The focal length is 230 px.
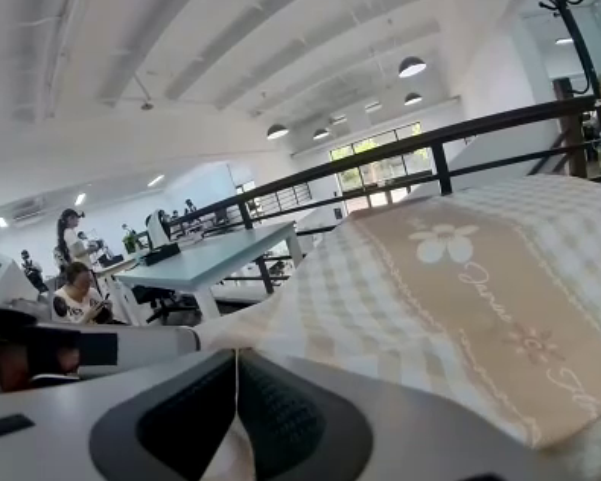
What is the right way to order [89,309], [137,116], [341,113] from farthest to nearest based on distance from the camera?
[341,113], [137,116], [89,309]

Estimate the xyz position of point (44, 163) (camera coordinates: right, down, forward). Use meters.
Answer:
(-3.706, -1.210, 2.001)

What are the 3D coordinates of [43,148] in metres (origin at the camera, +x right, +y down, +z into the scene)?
(-3.750, -1.464, 1.960)

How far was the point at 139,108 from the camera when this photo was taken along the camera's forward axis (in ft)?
11.00

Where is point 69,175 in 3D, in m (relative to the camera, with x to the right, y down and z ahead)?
(-3.492, -1.051, 2.351)

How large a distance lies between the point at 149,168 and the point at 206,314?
4062 mm

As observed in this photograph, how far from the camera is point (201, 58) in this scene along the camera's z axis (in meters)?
3.23

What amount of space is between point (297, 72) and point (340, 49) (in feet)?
3.52

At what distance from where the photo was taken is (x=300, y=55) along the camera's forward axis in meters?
4.00

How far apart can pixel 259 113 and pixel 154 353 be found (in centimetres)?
707.5

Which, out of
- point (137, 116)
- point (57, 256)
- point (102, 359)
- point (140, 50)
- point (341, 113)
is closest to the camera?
point (102, 359)

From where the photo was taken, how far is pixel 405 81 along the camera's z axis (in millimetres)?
5446

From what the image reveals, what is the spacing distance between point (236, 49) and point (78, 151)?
3.32 metres

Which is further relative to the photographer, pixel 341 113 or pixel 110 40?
pixel 341 113

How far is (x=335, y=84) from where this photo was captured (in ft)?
18.37

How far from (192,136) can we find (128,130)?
1.45m

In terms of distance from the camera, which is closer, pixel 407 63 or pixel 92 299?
pixel 92 299

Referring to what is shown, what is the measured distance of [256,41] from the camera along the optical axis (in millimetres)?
3365

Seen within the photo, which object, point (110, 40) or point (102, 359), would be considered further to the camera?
point (110, 40)

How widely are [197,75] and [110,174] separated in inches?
97.85

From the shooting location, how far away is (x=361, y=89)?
19.386 feet

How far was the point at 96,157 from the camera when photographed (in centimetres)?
273.3

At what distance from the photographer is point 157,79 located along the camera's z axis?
3086 millimetres
